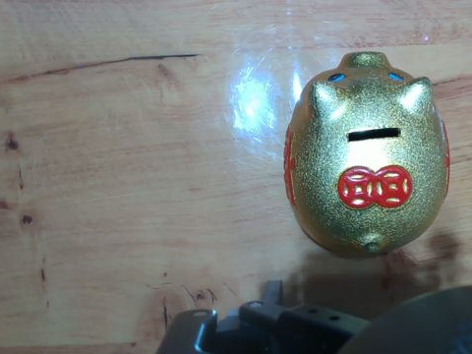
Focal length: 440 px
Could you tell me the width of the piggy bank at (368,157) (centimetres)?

12 centimetres

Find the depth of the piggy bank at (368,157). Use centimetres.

30 centimetres

